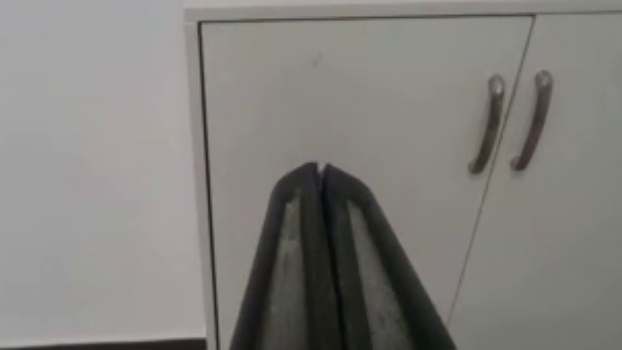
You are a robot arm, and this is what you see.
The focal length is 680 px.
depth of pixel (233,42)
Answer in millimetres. 519 millimetres from the camera.
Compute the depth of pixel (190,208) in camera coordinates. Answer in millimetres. I'd estimate 1019 millimetres.
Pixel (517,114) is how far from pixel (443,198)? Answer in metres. The distance is about 0.106 metres.
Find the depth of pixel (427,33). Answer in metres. About 0.551 metres.
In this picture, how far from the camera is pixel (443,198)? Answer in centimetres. It's roughly 66.6 centimetres from the lens.
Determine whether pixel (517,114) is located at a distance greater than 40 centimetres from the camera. Yes
